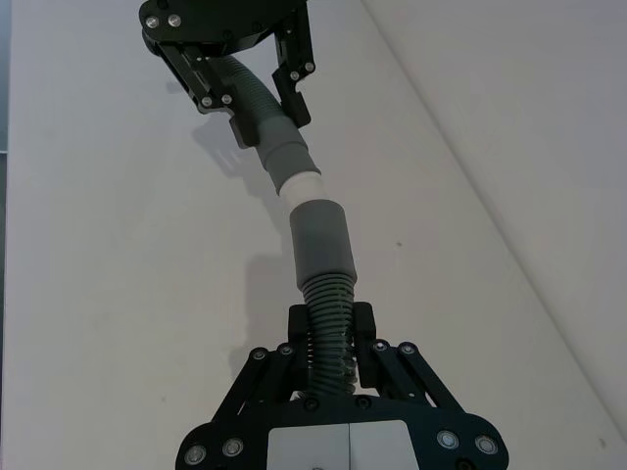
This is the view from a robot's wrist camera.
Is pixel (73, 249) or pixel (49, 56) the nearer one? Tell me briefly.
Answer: Pixel (73, 249) is closer.
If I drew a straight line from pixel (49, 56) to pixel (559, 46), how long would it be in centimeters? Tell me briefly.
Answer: The distance is about 48.3 centimetres.
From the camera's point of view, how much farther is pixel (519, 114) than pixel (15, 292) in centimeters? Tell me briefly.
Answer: About 18.1 centimetres.
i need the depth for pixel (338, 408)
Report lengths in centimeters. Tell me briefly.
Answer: Looks like 10.7 centimetres.
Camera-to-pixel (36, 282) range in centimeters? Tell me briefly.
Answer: 25.6 centimetres.
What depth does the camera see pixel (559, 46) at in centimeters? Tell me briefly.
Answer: Roughly 38.4 centimetres.
